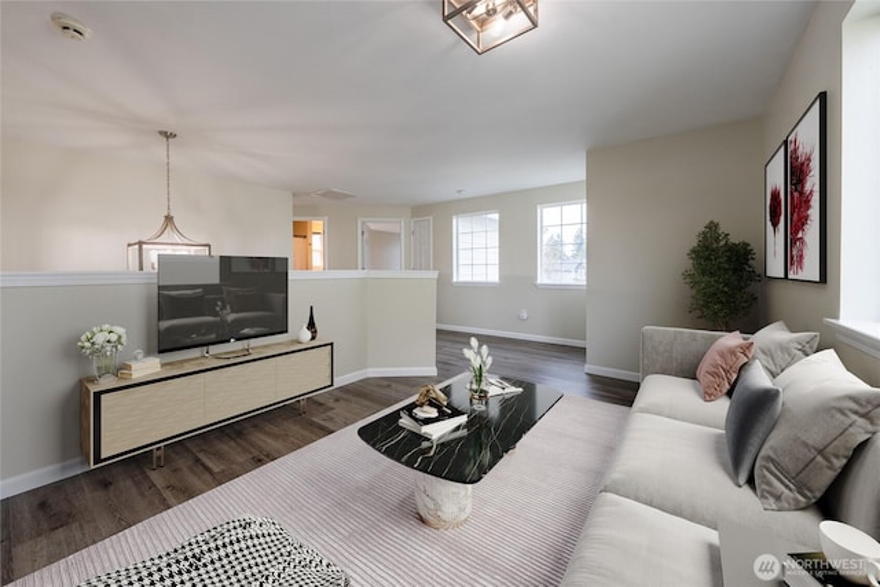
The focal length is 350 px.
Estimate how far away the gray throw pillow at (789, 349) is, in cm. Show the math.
Edges: (763, 366), (817, 332)
Actual size: about 33.3 cm
Apparent size = sqrt((817 - 763)^2 + (366 - 332)^2) = 64 px
Depth = focal length * actual size / apparent size = 350 * 33.3 / 64 = 182.1 cm
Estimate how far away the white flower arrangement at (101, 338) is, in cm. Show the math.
Edges: (77, 342), (127, 336)
Actual size: about 29.1 cm
Apparent size = sqrt((127 - 77)^2 + (342 - 336)^2) = 50 px
Depth = focal length * actual size / apparent size = 350 * 29.1 / 50 = 203.7 cm
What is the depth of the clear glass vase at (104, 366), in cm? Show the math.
Edges: (105, 351), (105, 381)
Actual size: about 17.7 cm
Apparent size = 381 - 351 = 30 px
Depth = focal length * actual size / apparent size = 350 * 17.7 / 30 = 206.5 cm
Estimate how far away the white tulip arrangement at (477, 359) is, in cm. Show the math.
Edges: (472, 336), (485, 388)
Actual size: about 31.9 cm
Apparent size = sqrt((485 - 472)^2 + (388 - 336)^2) = 54 px
Depth = focal length * actual size / apparent size = 350 * 31.9 / 54 = 206.8 cm
